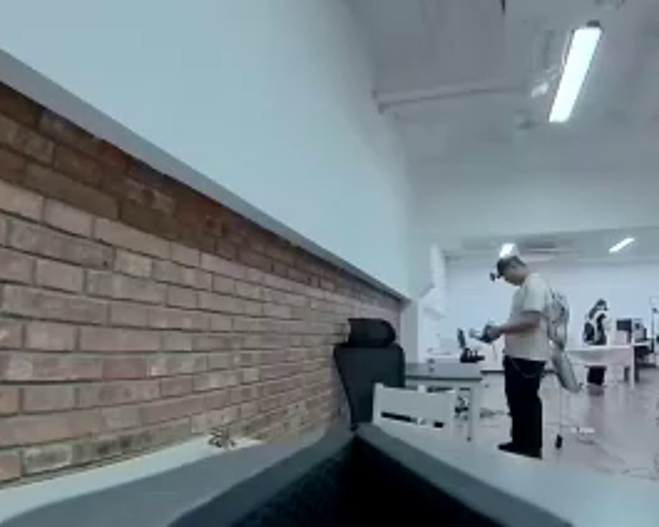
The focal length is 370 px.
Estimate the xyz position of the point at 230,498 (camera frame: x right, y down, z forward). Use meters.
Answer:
(-0.021, 0.050, 0.072)

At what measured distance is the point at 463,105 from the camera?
2.853 metres

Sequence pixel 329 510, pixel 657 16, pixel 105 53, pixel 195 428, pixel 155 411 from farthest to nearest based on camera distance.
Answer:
pixel 657 16 > pixel 195 428 > pixel 155 411 > pixel 105 53 > pixel 329 510

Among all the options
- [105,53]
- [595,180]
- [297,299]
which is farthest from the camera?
[595,180]

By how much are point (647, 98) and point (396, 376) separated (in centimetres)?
359.1

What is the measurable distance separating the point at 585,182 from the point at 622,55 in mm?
1363

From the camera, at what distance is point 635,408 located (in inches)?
150.05

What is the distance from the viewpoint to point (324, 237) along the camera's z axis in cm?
159.8

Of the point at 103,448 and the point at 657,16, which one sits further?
the point at 657,16

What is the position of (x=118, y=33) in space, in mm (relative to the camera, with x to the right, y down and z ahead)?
(-410, -433, 591)

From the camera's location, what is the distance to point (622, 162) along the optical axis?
3.198 meters

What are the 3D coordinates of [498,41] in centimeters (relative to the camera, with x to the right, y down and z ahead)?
(125.0, -164.0, 234.4)

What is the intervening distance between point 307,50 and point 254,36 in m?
0.469

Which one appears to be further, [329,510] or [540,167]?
[540,167]

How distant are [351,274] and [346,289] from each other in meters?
0.133

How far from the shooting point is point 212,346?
108.9 cm

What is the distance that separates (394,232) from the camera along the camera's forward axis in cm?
304.7

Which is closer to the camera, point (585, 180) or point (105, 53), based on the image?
point (105, 53)

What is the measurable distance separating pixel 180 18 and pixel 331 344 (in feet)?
5.472

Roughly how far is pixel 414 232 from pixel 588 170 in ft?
6.496

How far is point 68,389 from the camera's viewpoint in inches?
25.52

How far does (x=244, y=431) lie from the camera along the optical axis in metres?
1.214

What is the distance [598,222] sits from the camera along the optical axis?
10.804 ft
